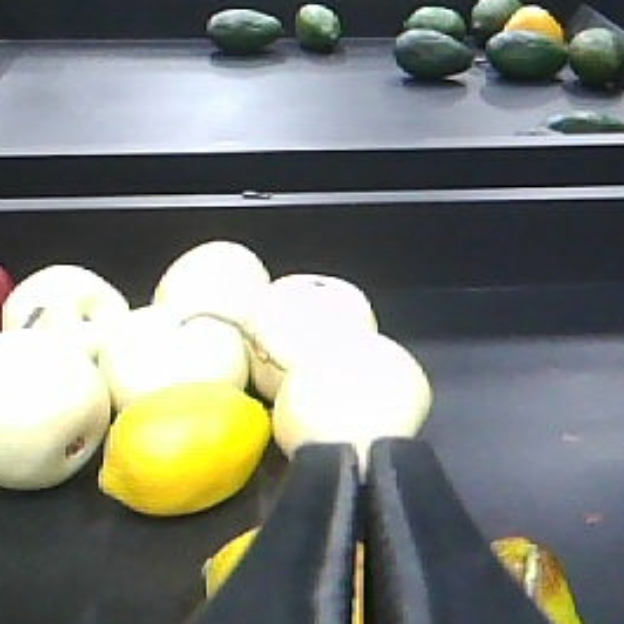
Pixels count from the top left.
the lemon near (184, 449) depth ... 57.7 cm
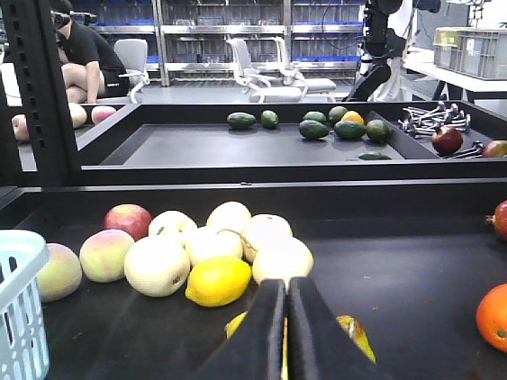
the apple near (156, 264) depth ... 59.0 cm
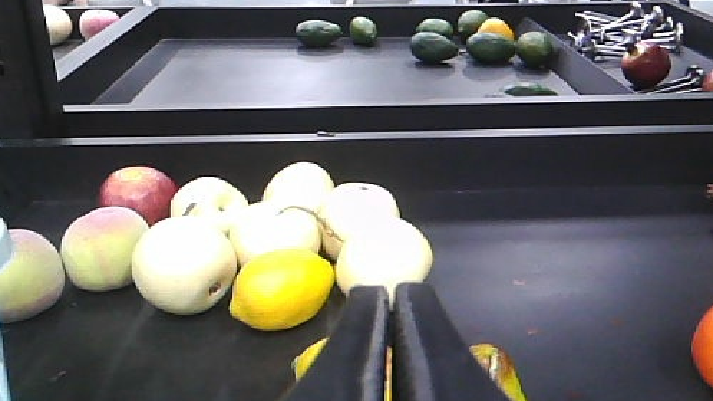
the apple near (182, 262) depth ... 59.0 cm
